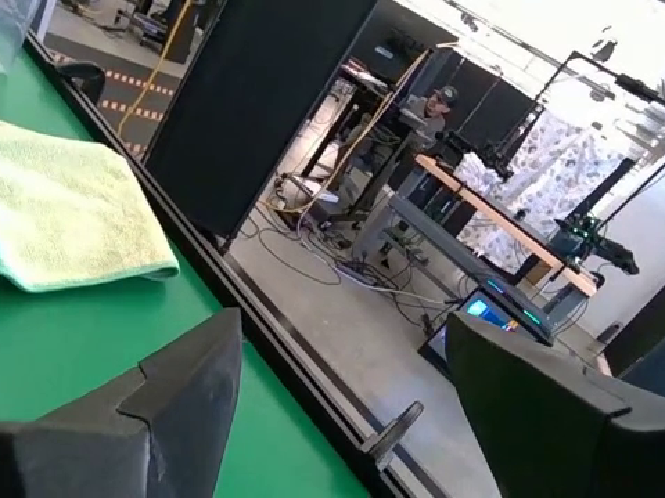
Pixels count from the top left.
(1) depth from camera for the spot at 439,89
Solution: Approx. 3.40 m.
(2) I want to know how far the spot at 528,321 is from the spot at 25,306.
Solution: Approx. 2.73 m.
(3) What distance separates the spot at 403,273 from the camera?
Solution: Approx. 3.55 m.
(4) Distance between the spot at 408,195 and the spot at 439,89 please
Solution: Approx. 0.87 m.
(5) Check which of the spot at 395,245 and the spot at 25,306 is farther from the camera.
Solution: The spot at 395,245.
